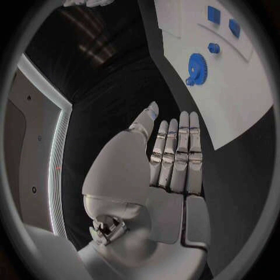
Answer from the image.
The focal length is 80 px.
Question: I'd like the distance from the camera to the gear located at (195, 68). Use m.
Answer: 0.12 m

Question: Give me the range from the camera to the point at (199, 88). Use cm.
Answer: 16 cm

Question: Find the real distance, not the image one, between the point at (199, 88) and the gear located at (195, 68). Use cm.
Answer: 5 cm

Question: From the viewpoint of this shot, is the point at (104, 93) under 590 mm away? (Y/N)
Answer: N

